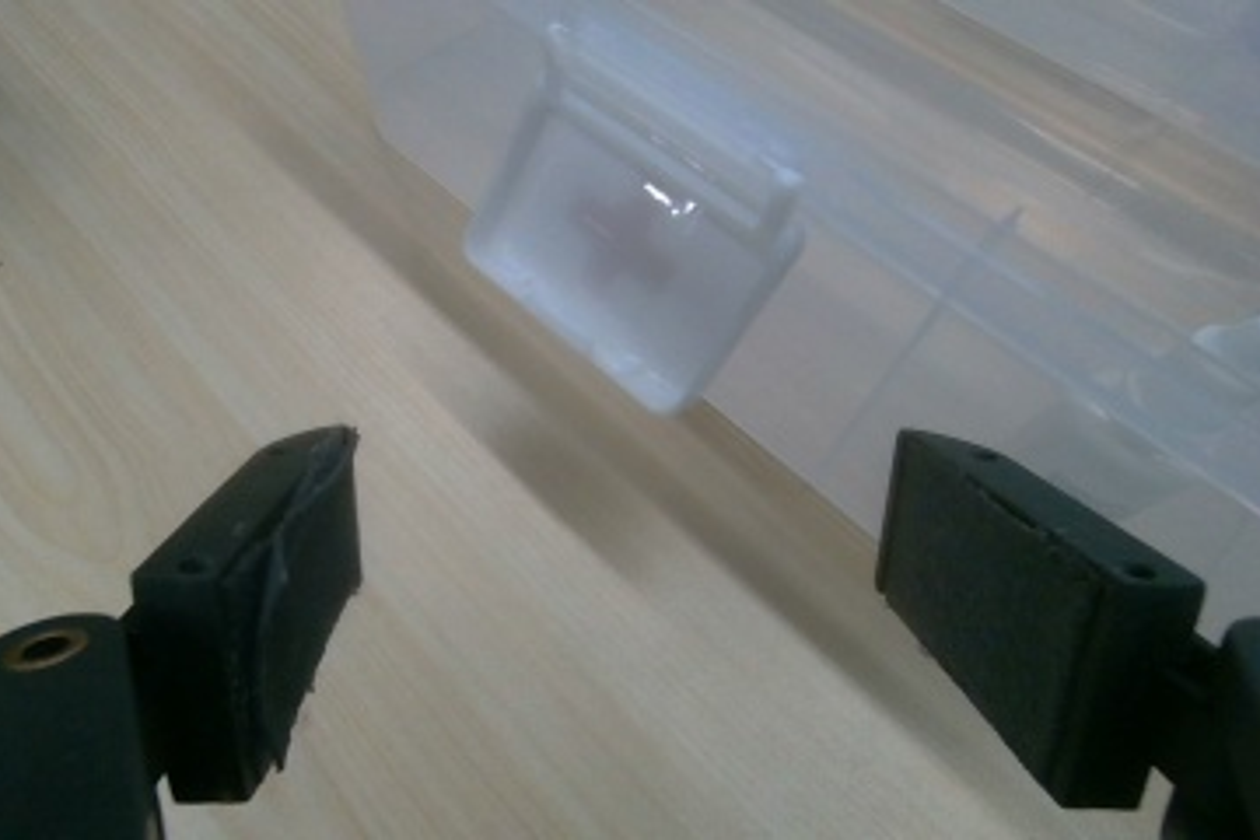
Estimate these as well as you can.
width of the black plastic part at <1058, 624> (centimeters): 3
